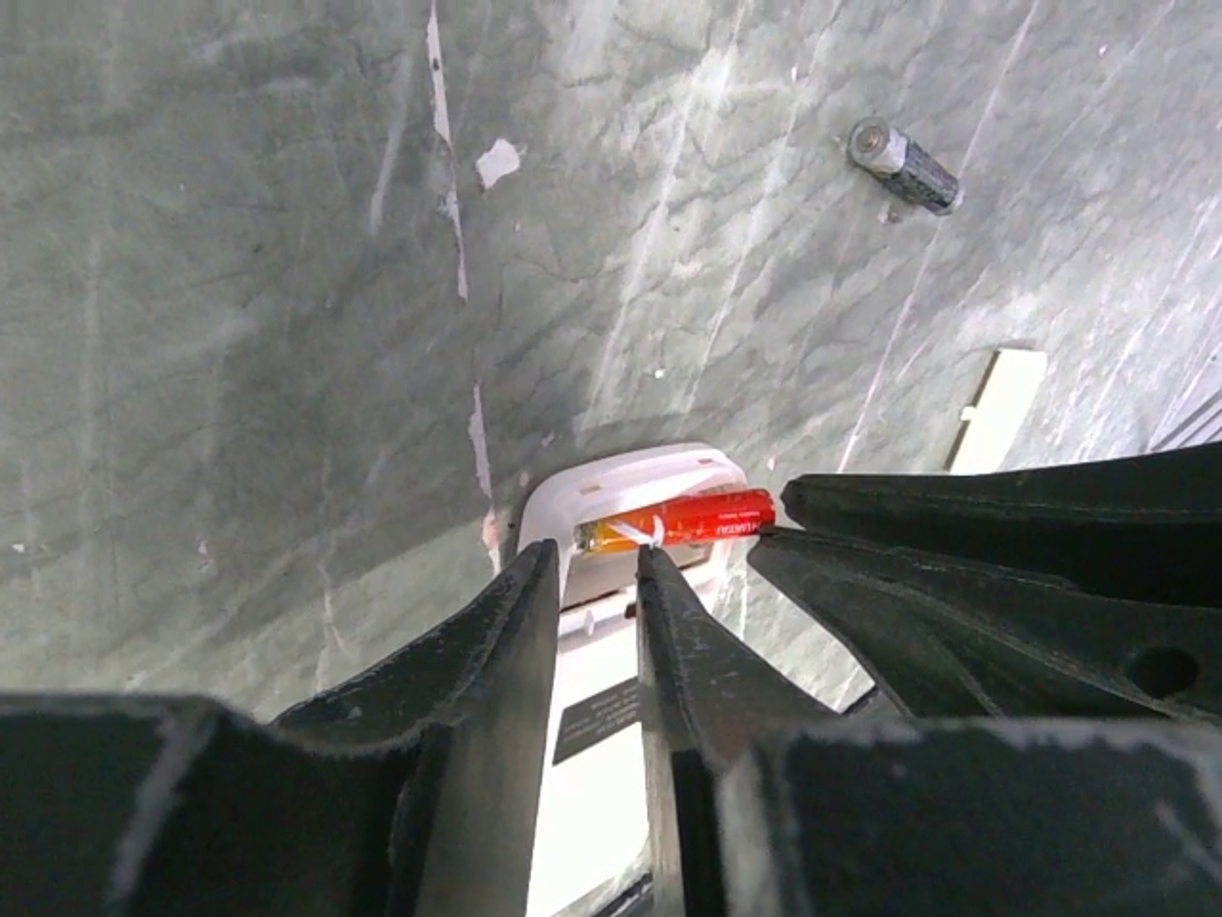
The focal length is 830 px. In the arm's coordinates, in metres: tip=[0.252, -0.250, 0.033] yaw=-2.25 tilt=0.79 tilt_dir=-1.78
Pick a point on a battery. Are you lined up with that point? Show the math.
Battery: pixel (883, 148)
Going straight down, the gripper lands at: (526, 507)
Offset right in the picture ~ 0.087 m
Offset up in the picture ~ 0.059 m
Picture right, in the arm's axes = (cos(yaw), sin(yaw)) = (cos(-2.25), sin(-2.25)) = (-0.628, -0.778)
Picture up, in the arm's axes = (-sin(yaw), cos(yaw)) = (0.778, -0.628)
Move = offset right * picture right + offset up * picture up = 0.087 * (-0.628, -0.778) + 0.059 * (0.778, -0.628) = (-0.009, -0.105) m
Target = tip + move = (0.252, -0.250) + (-0.009, -0.105) = (0.243, -0.355) m
Length of the move = sqrt((-0.009)**2 + (-0.105)**2) = 0.105 m
Lined up (within 0.02 m)? 0.105 >= 0.02, so no
